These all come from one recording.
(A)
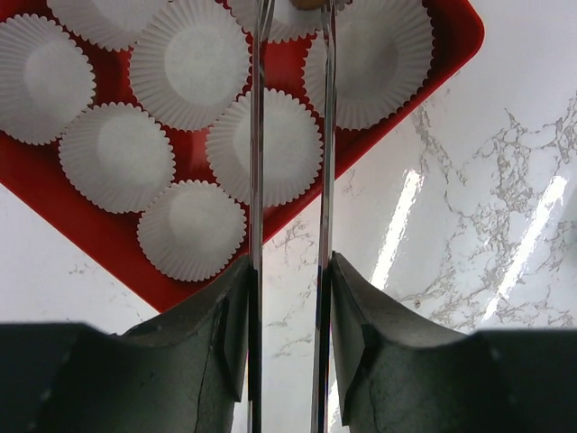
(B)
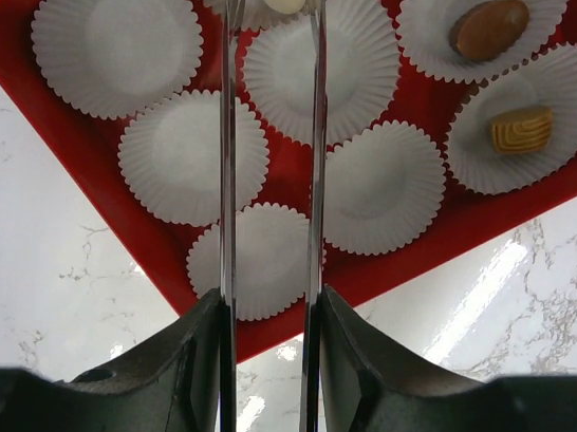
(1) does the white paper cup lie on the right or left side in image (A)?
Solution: left
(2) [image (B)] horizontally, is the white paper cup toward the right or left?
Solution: right
